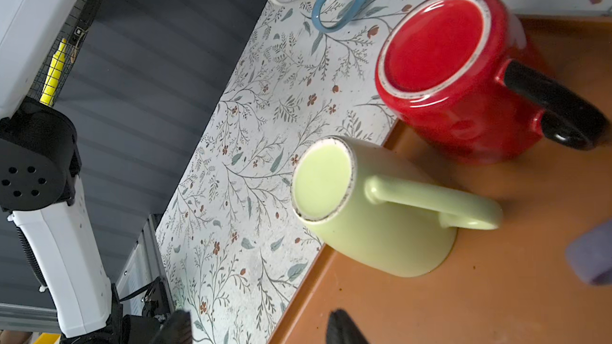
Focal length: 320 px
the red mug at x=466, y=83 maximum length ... 11 cm.
